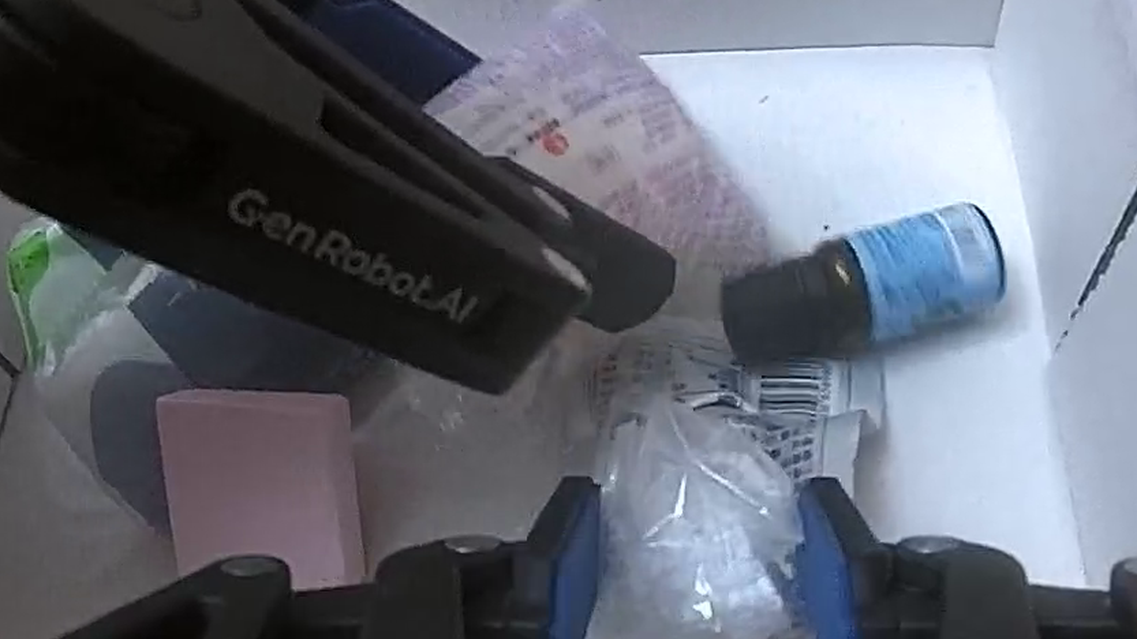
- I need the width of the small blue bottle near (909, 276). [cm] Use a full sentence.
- The small blue bottle near (909, 276) is roughly 2.5 cm across.
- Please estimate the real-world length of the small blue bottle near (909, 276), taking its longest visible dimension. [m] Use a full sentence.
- The estimated length of the small blue bottle near (909, 276) is 0.063 m.
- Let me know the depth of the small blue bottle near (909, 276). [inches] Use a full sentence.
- The small blue bottle near (909, 276) sits 8.4 in from the camera.
